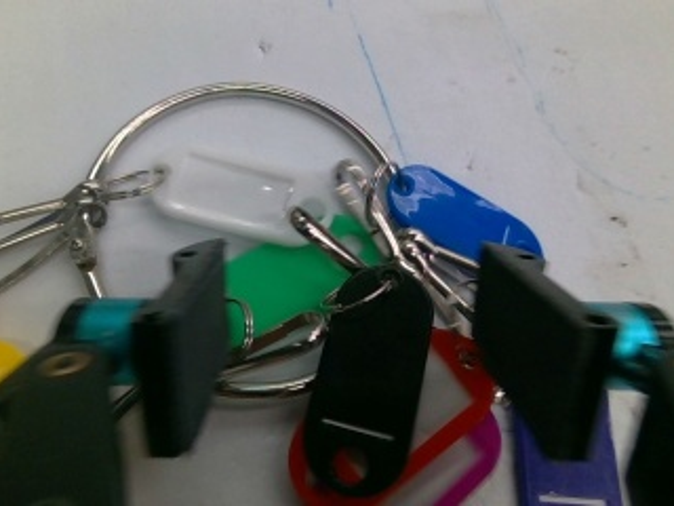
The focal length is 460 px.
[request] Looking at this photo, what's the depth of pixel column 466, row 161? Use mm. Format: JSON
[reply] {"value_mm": 141}
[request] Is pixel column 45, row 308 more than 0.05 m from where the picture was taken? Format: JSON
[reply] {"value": true}
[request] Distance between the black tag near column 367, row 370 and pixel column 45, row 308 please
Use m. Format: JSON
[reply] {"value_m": 0.075}
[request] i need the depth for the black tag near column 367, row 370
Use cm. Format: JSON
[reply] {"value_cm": 9.5}
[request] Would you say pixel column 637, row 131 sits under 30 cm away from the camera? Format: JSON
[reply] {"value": true}
